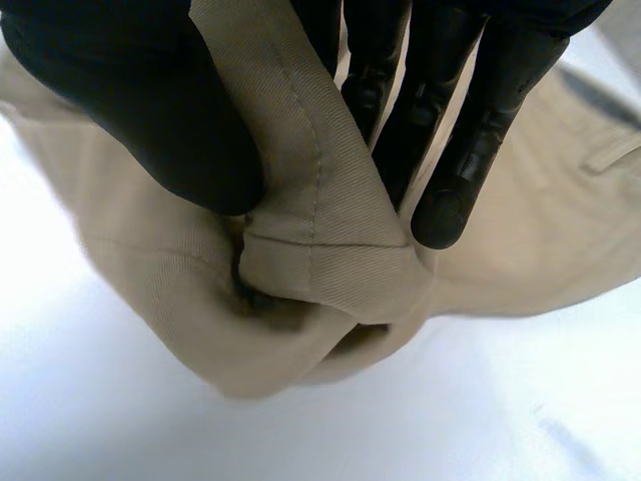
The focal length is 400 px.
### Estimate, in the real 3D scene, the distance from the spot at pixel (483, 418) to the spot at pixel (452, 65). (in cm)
16.5 cm.

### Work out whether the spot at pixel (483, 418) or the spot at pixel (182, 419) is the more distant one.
The spot at pixel (483, 418).

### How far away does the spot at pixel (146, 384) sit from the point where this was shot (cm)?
14.3 cm.

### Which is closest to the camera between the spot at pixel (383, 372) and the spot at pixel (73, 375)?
The spot at pixel (73, 375).

